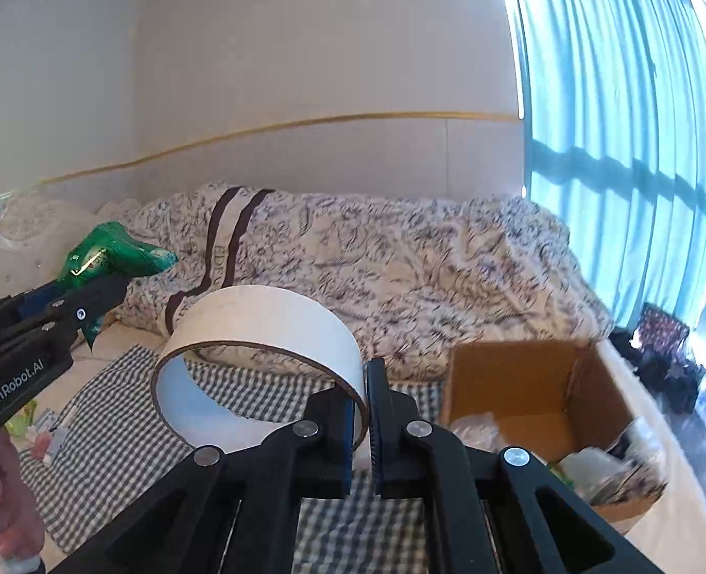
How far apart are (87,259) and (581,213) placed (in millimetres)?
1650

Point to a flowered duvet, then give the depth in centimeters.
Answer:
(412, 278), 74.4 centimeters

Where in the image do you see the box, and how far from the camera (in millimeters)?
(530, 386), 422 millimeters

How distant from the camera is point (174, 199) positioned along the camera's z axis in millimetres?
1067

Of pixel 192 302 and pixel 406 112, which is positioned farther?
pixel 406 112

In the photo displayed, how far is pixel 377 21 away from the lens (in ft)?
3.304

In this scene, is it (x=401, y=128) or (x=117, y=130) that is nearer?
(x=401, y=128)

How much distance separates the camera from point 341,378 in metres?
0.095

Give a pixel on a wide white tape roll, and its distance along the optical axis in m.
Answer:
(262, 330), 0.091 m

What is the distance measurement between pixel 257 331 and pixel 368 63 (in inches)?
54.69

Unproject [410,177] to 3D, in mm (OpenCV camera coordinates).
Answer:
(236, -453, 1252)

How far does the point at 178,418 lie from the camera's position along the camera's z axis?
0.354ft

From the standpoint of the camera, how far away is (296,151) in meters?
1.302

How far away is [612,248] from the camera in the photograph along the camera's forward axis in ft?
3.907

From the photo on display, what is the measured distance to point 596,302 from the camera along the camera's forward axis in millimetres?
589

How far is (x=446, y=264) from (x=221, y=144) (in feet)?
4.098

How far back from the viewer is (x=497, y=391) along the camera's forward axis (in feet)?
1.435

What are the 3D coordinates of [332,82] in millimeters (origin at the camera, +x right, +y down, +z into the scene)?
(-93, -876, 1162)

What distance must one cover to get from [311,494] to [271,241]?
2.950 ft

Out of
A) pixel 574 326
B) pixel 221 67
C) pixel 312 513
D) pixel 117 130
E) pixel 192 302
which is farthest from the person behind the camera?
pixel 117 130
